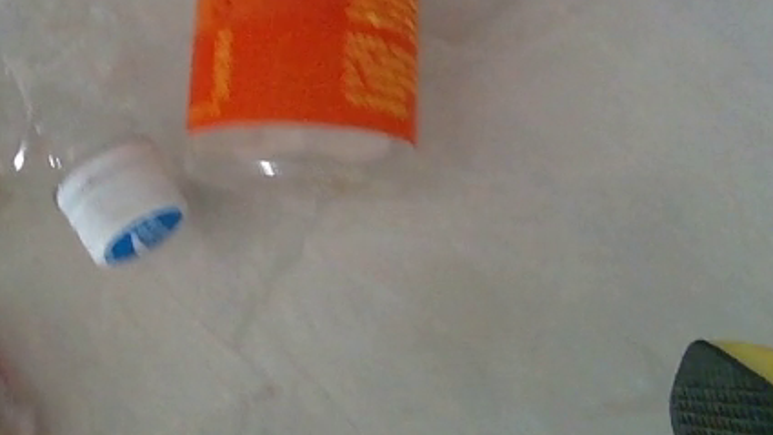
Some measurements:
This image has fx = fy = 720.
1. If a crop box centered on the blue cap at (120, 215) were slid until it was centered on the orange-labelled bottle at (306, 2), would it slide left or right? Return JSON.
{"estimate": "right"}
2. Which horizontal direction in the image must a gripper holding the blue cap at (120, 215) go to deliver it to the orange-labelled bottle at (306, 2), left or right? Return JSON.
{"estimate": "right"}
